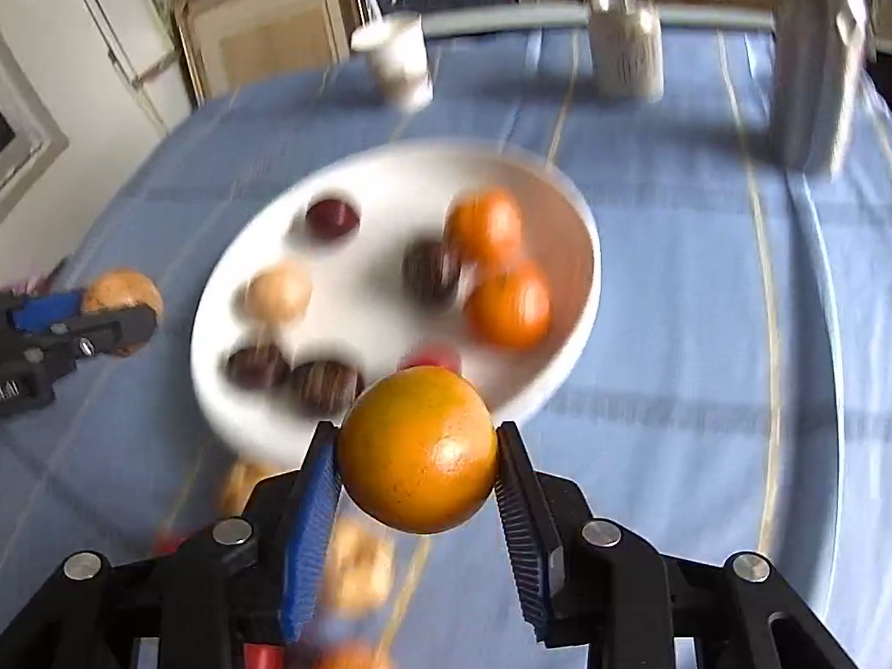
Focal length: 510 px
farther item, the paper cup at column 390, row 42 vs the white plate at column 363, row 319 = paper cup
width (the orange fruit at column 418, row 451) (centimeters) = 3.6
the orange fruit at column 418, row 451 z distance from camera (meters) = 0.104
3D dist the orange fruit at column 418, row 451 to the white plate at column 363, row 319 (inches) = 8.6
